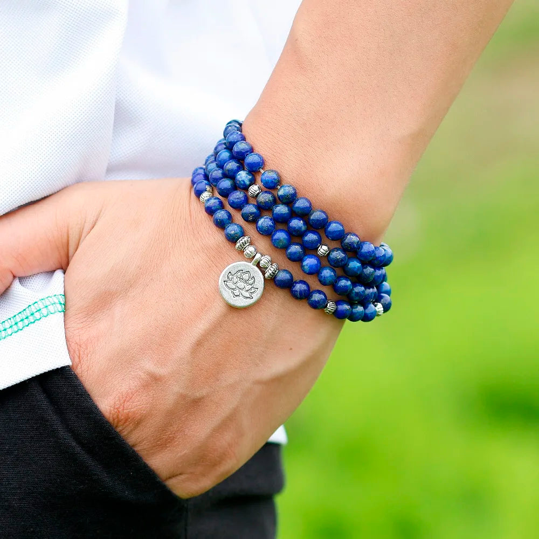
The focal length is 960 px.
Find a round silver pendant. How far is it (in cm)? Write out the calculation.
Position in the image: (241, 284)
Edge pixels: (233, 306), (248, 262)
Apparent size = √((248 - 233)² + (306 - 262)²) = 46 px
Actual size ≈ 1.5 cm
Distance = focal length · actual size / apparent size = 960 · 1.5 / 46 = 31.3 cm
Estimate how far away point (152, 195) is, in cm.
32.1
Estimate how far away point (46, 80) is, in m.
0.326
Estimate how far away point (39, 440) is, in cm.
30.3
